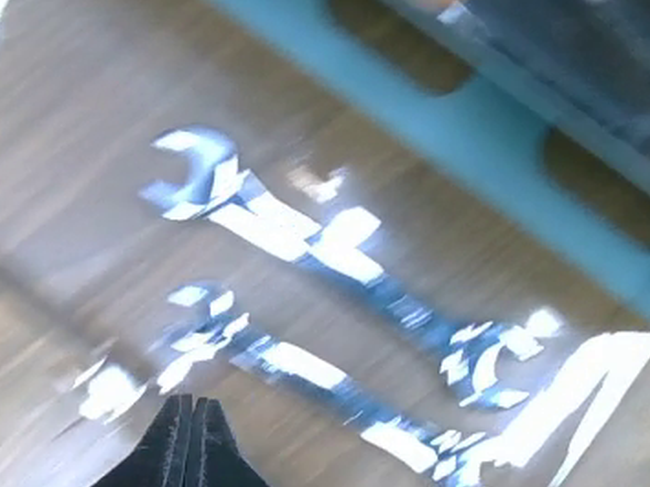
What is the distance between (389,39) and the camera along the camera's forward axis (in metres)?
0.31

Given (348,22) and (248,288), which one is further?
(348,22)

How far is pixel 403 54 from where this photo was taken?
0.31m

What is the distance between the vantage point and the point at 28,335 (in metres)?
0.27

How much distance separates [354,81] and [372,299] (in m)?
0.09

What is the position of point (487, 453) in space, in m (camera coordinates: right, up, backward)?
(0.065, -0.084, -0.290)

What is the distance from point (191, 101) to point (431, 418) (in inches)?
6.36

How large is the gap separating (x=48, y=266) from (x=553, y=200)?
207 mm

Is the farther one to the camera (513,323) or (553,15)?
(513,323)

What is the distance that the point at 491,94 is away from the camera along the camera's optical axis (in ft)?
1.03

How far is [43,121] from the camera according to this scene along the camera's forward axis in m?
0.29

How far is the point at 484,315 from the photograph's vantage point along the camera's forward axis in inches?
11.86

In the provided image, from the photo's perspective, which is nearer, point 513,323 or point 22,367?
point 22,367

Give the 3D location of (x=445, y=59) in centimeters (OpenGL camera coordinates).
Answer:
(4.9, 7.5, -31.5)

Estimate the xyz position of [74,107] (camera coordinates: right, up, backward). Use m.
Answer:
(-0.103, 0.056, -0.291)

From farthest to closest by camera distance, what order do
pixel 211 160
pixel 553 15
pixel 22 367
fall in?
pixel 211 160
pixel 22 367
pixel 553 15

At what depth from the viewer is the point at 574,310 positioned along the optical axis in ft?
1.01

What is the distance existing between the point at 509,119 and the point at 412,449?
0.14 meters

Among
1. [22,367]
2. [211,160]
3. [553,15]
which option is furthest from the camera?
[211,160]

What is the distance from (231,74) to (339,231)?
0.261 feet

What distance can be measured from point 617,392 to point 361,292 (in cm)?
11.3

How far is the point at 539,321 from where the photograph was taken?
12.00 inches

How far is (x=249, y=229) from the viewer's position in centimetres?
29.2
